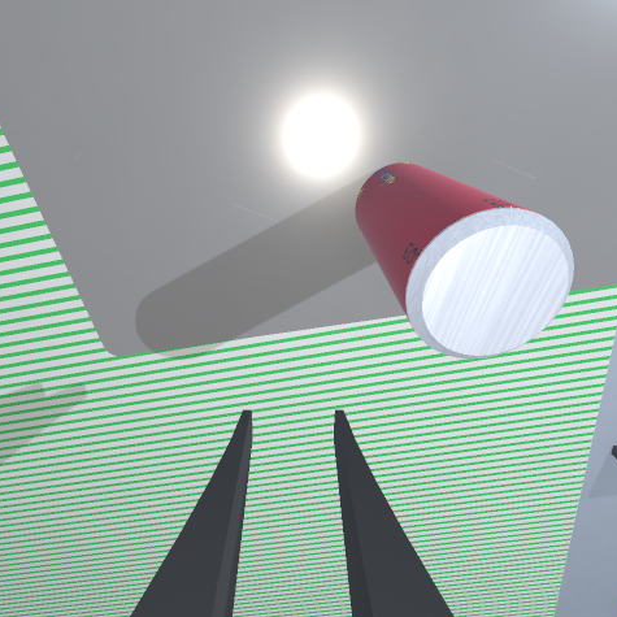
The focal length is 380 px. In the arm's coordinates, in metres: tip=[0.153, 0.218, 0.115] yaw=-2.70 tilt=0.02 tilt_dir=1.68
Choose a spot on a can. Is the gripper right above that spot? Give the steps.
Can: at (464, 260)
Spot straight below the gripper: (295, 263)
Gap right in the image ≈ 0.051 m
Gap up in the image ≈ 0.050 m
Image right, in the arm's axes = (cos(yaw), sin(yaw)) = (cos(-2.70), sin(-2.70)) = (-0.904, -0.427)
Image up, in the arm's axes = (-sin(yaw), cos(yaw)) = (0.427, -0.904)
Move = gap right × image right + gap up × image up = 0.051 × (-0.904, -0.427) + 0.050 × (0.427, -0.904) = (-0.025, -0.067) m
Goal = tip + move = (0.153, 0.218) + (-0.025, -0.067) = (0.128, 0.151) m
Distance to move = √((-0.025)² + (-0.067)²) = 0.072 m
Lined up (within 0.02 m)? 0.072 ≥ 0.02, so no
